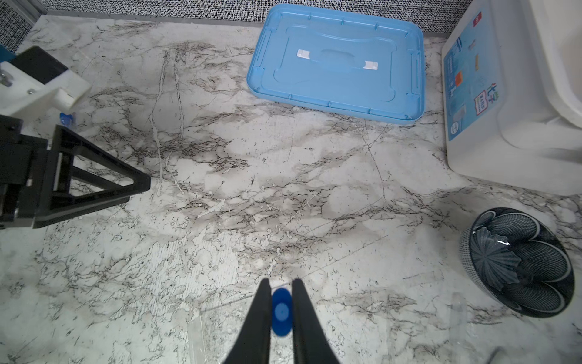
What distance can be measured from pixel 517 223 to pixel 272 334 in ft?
1.136

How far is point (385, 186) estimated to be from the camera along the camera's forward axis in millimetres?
333

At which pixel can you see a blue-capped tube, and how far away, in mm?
[281, 310], 80 mm

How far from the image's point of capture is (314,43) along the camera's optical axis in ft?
1.425

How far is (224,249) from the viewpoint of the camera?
30.4 centimetres

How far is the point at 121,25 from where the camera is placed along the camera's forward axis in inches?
18.46

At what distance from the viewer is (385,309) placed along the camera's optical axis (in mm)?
275

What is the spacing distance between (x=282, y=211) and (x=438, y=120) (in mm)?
328

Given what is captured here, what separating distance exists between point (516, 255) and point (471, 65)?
10.41 inches

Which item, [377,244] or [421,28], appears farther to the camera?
[421,28]

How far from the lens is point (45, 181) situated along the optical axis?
145 mm

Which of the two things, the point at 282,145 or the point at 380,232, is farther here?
the point at 282,145

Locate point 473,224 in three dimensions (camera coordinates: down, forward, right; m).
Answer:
(0.059, 0.254, 0.238)

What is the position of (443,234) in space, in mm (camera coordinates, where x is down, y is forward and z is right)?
(85, 306, 243)

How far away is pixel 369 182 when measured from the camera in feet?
1.101

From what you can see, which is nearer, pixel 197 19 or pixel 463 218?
pixel 463 218

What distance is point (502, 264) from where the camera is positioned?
27.6 cm

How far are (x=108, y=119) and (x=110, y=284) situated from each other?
0.900 ft

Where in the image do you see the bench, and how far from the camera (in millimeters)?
(283,189), 334 millimeters
